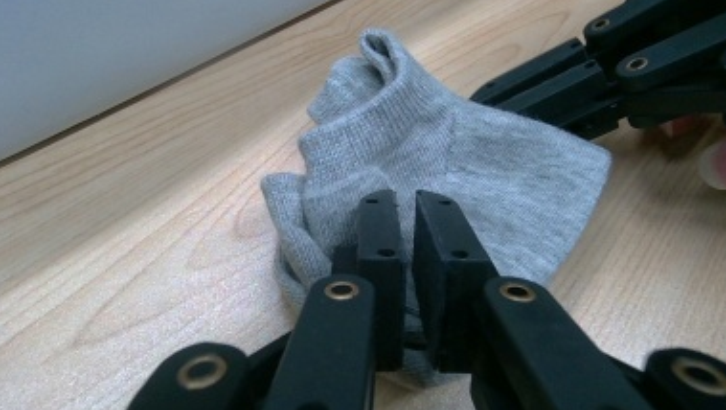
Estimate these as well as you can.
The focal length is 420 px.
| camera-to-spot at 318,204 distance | 10.1 cm |
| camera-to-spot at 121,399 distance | 9.5 cm |
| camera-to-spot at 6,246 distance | 11.3 cm |
